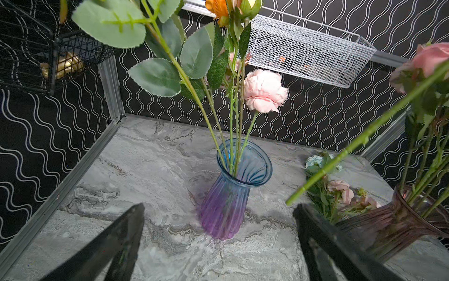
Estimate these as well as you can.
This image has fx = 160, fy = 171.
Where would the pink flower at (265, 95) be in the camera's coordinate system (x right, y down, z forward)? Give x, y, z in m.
(0.069, -0.053, 0.242)

